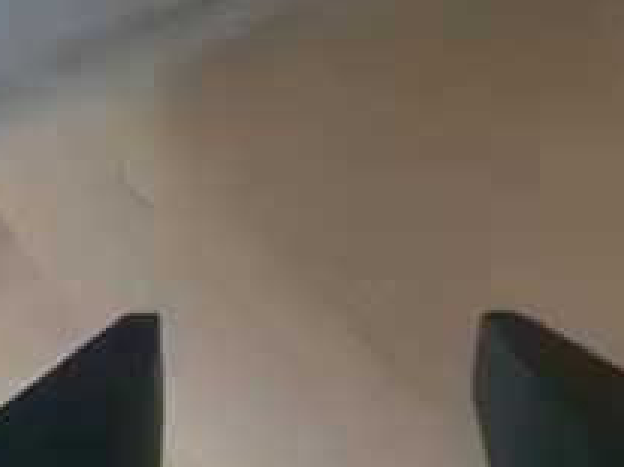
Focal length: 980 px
(1) In terms of depth, which comes first from the camera: pixel column 227, row 109 or pixel column 513, row 131?
Solution: pixel column 513, row 131
(2) What distance is pixel column 19, row 209 from the camera at in inches? Roughly is fine. Just the number.
Solution: 9
(3) As seen in the photo, which lies farther from the camera: pixel column 55, row 354 or pixel column 218, row 399?
Solution: pixel column 55, row 354
(4) How far from pixel column 227, row 109 is pixel column 55, row 354 in inches? Roughly is fine. Just the number.
Solution: 3
(5) need distance pixel column 218, row 399 to pixel column 513, row 131
[inches] Roughly is fine. Just the number.
Solution: 3
(6) Please tell me whether pixel column 345, row 426 or pixel column 233, row 94 is farther from the camera.
Solution: pixel column 233, row 94
